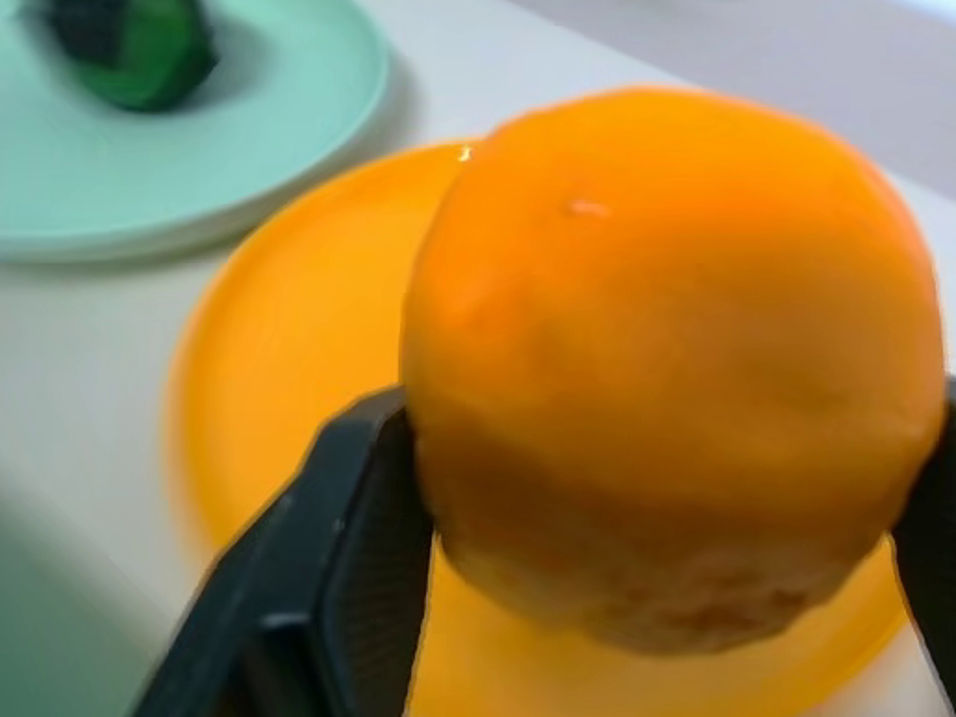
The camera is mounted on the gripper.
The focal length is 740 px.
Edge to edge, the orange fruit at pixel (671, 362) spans 6 cm.
